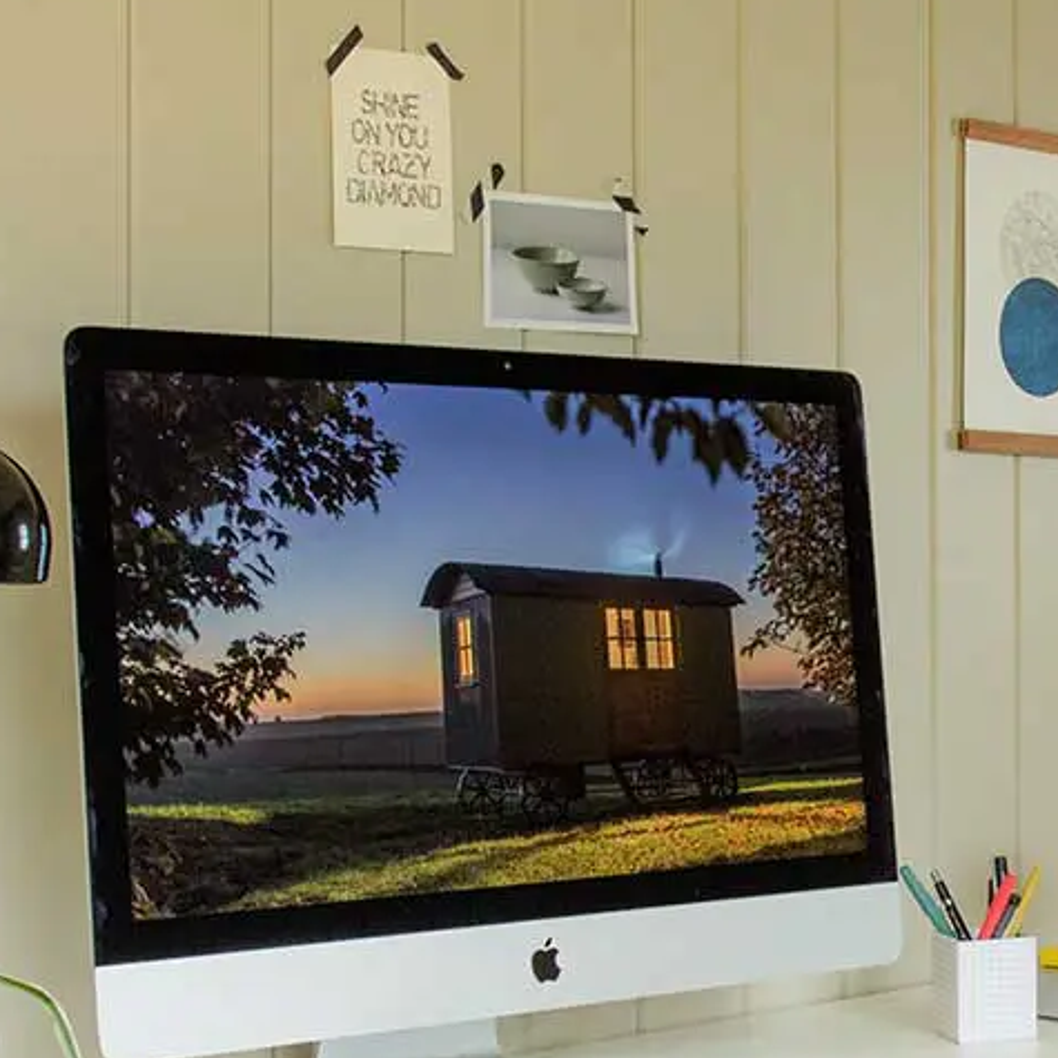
Let me know the depth of the imac computer @ <462, 702>. -> 2.34 m
